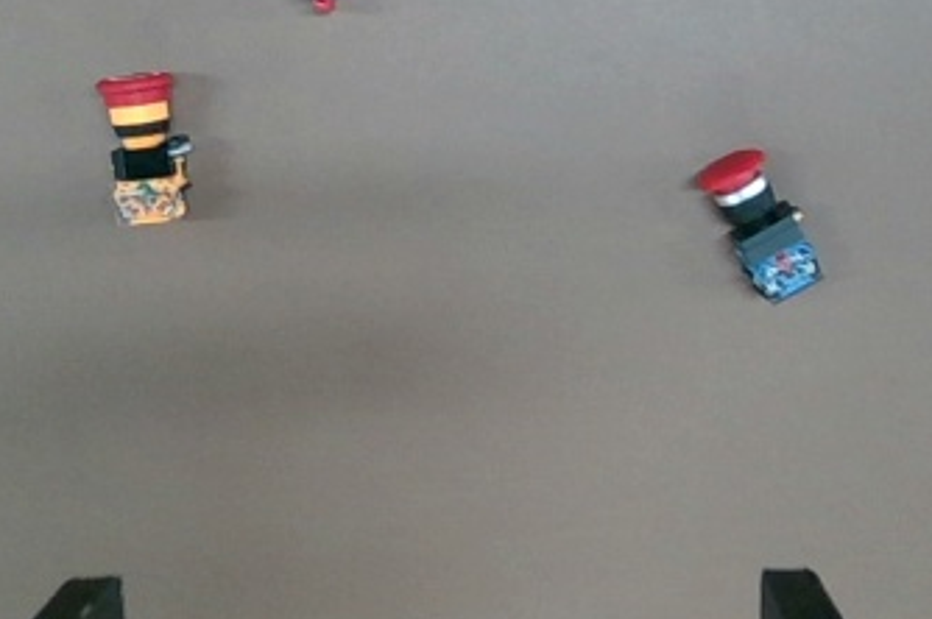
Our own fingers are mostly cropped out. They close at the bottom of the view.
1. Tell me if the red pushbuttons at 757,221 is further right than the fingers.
yes
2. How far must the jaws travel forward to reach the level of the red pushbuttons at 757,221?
41.0cm
